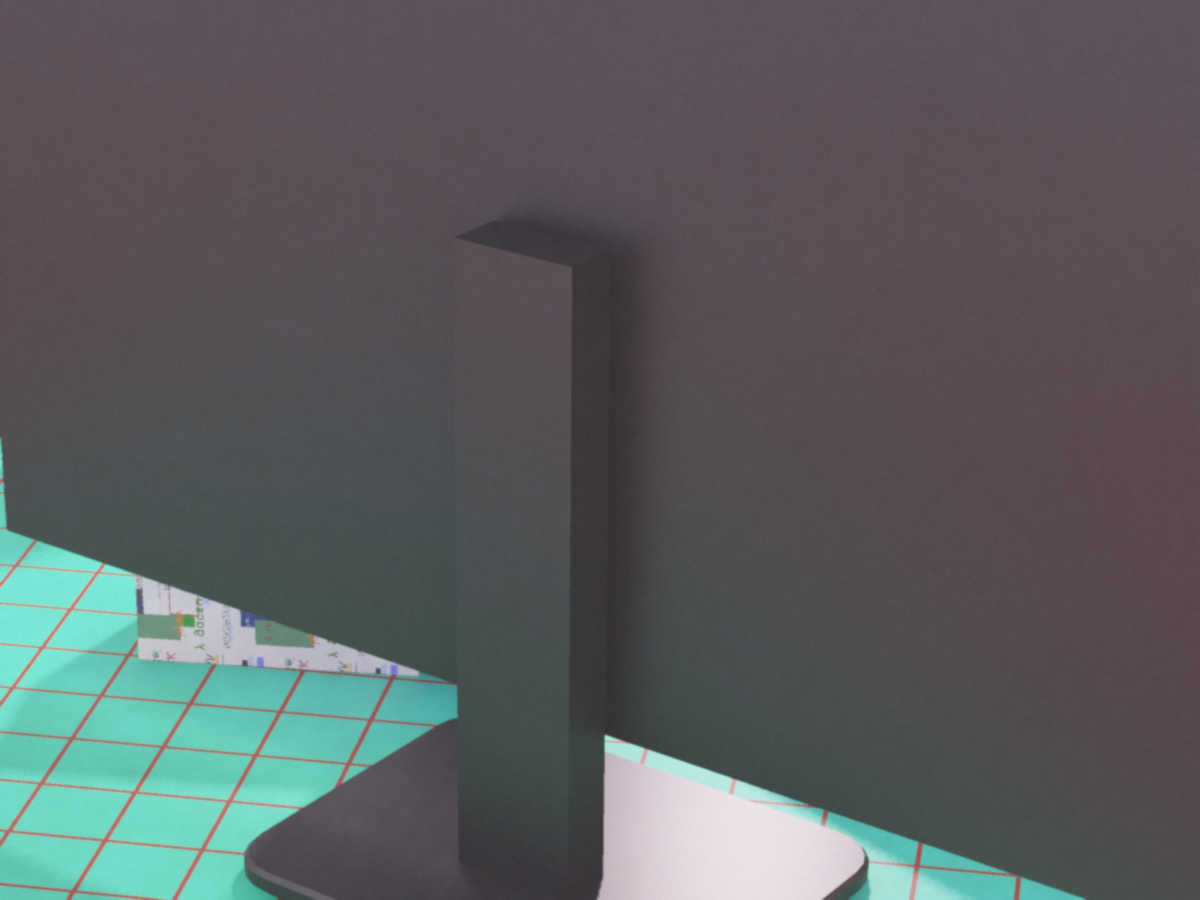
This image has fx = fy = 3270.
**Question:** how far away is the spot at pixel <849, 71> from the camera in this shot
In feet, please. A rough figure will do.
**Answer:** 4 ft.

**Question:** What's the range from the camera to the spot at pixel <258, 309> in feet? A rough figure will do.
**Answer:** 4 ft.

**Question:** How far does the spot at pixel <849, 71> sit from the spot at pixel <425, 622> in feet? A rough figure will do.
**Answer:** 1 ft.

**Question:** Find the depth of the spot at pixel <516, 475>. In feet, please. A rough figure will do.
**Answer:** 4 ft.

